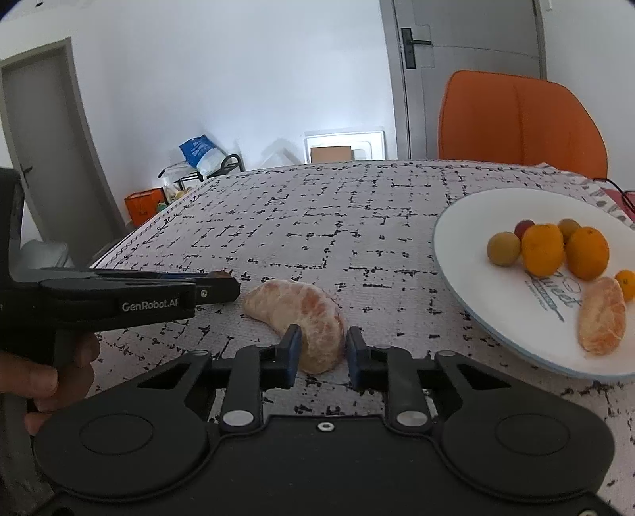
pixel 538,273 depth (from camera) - 0.172 meters
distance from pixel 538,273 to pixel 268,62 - 1.774 meters
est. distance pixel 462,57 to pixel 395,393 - 1.655 meters
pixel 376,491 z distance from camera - 0.037 meters
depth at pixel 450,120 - 0.543 meters
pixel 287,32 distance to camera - 1.284 meters
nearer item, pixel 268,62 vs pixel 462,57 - Pixel 462,57
